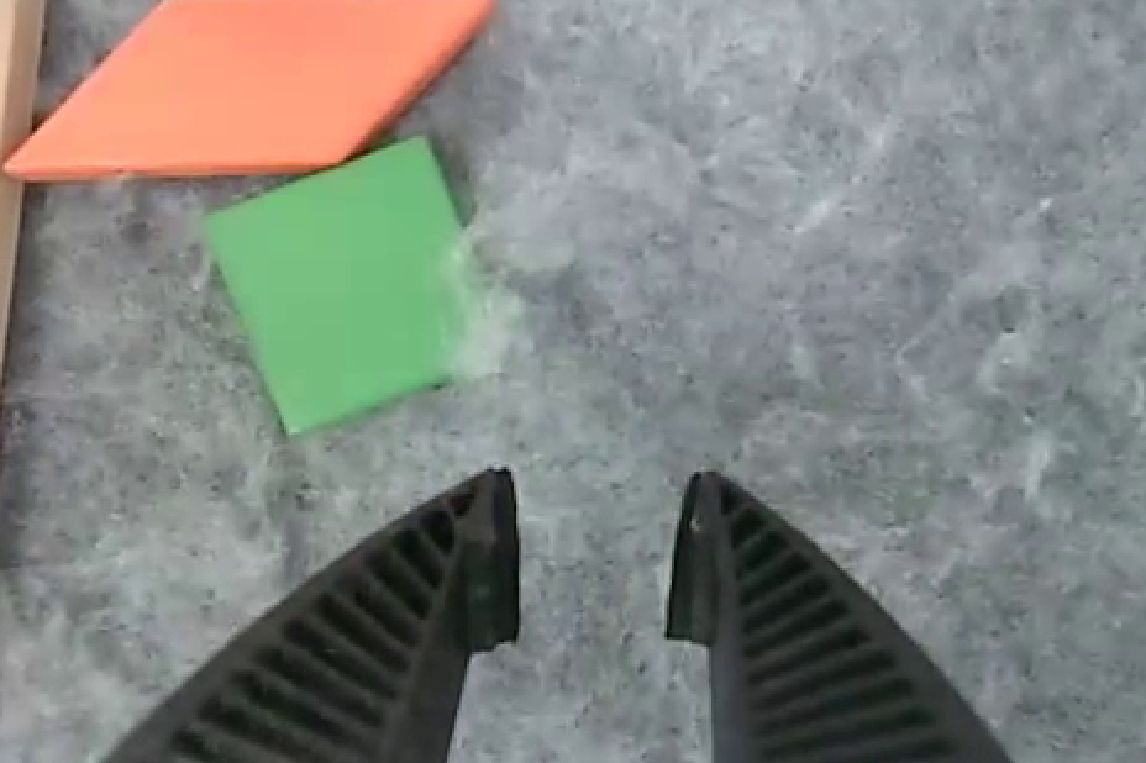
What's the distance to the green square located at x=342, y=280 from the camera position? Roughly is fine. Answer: Roughly 16cm from the viewpoint.
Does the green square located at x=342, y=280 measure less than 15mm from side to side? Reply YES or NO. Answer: NO.
